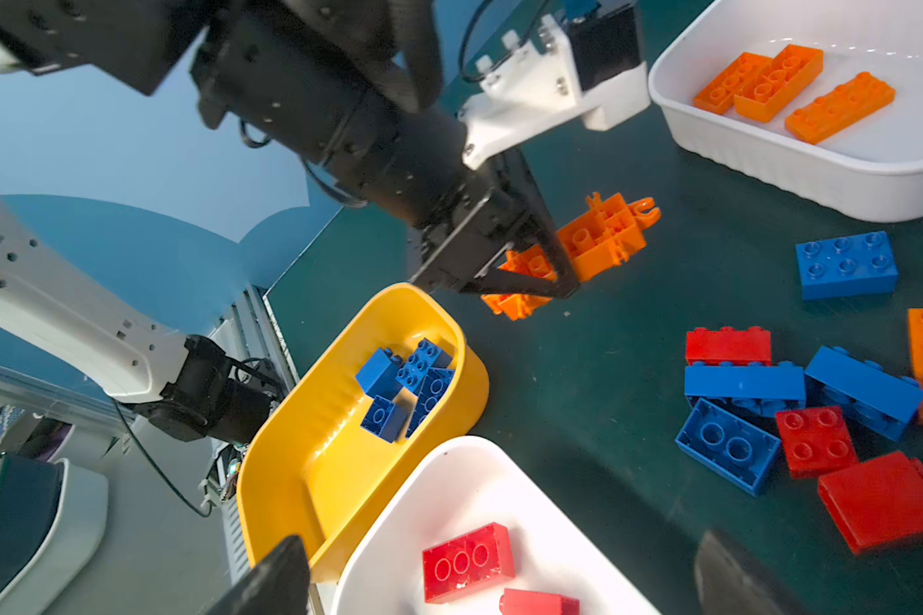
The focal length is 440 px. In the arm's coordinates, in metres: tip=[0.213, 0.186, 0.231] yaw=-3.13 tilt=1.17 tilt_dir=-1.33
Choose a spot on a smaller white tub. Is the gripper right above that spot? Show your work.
Smaller white tub: pixel (878, 189)
Going straight down, the gripper lands at: (648, 607)
Gap right in the picture ~ 0.178 m
Gap up in the picture ~ 0.196 m
Picture right, in the arm's axes = (cos(yaw), sin(yaw)) = (cos(-3.13), sin(-3.13)) = (-1.000, -0.012)
Picture up, in the arm's axes = (-sin(yaw), cos(yaw)) = (0.012, -1.000)
Move = gap right * picture right + gap up * picture up = 0.178 * (-1.000, -0.012) + 0.196 * (0.012, -1.000) = (-0.176, -0.198) m
Goal = tip + move = (0.213, 0.186) + (-0.176, -0.198) = (0.037, -0.012) m
Distance to move = sqrt((-0.176)**2 + (-0.198)**2) = 0.265 m
Lined up (within 0.02 m)? 0.265 >= 0.02, so no
